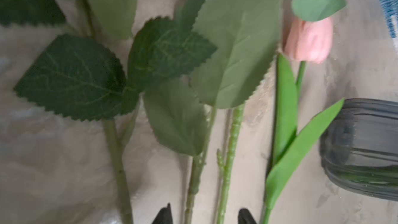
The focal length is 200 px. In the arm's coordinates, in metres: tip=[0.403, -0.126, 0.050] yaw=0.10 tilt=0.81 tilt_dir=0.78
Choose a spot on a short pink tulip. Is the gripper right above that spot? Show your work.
Short pink tulip: pixel (310, 40)
Going straight down, the gripper lands at: (177, 199)
Error right in the image ≈ 0.097 m
Error up in the image ≈ 0.099 m
Image right, in the arm's axes = (cos(yaw), sin(yaw)) = (cos(0.10), sin(0.10)) = (0.995, 0.100)
Image up, in the arm's axes = (-sin(yaw), cos(yaw)) = (-0.100, 0.995)
Move = error right · image right + error up · image up = 0.097 · (0.995, 0.100) + 0.099 · (-0.100, 0.995) = (0.087, 0.108) m
Target = tip + move = (0.403, -0.126) + (0.087, 0.108) = (0.490, -0.018) m
Distance to move = √(0.087² + 0.108²) = 0.139 m
Lined up (within 0.02 m)? 0.139 ≥ 0.02, so no
